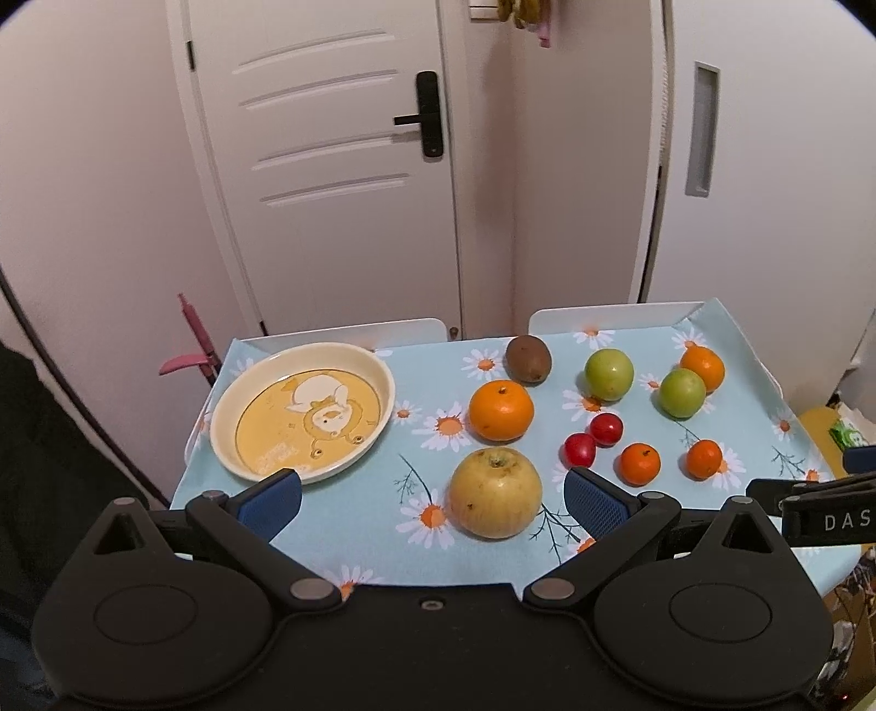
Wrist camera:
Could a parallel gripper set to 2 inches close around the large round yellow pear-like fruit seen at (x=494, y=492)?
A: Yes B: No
B

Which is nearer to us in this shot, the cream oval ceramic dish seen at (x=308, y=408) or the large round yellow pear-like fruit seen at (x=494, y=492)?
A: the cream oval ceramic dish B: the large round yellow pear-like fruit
B

